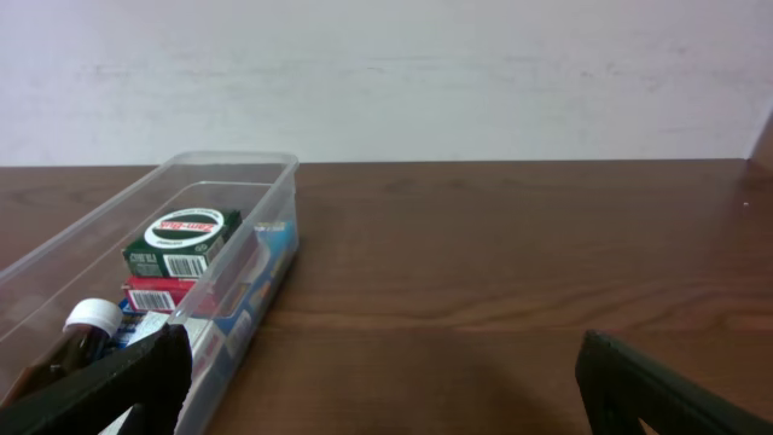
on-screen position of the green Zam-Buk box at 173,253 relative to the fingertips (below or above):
above
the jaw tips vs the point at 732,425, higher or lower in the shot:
higher
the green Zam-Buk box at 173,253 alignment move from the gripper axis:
left: 5.7 inches, down: 2.5 inches
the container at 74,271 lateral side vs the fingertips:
left
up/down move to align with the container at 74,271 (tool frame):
down: 3.1 inches
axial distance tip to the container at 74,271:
6.4 inches
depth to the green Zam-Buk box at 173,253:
10.6 inches
